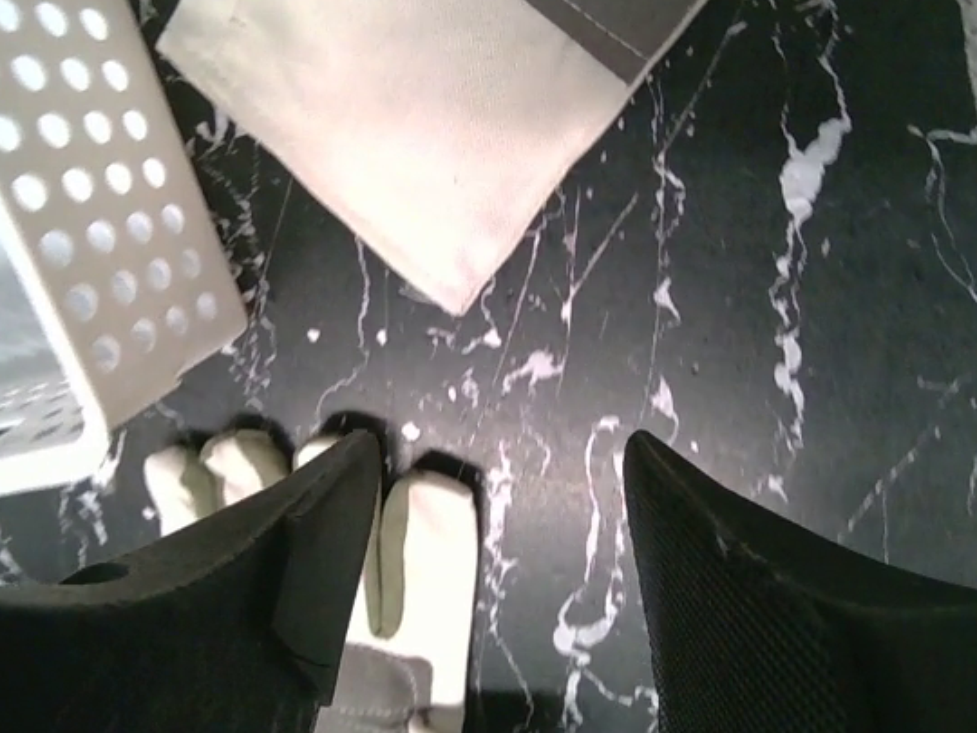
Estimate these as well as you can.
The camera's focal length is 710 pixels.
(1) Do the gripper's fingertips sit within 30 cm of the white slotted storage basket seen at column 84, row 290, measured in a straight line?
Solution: yep
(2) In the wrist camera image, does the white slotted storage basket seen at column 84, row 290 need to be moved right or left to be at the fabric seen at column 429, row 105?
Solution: right
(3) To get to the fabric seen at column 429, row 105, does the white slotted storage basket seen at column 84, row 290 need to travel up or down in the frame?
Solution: up
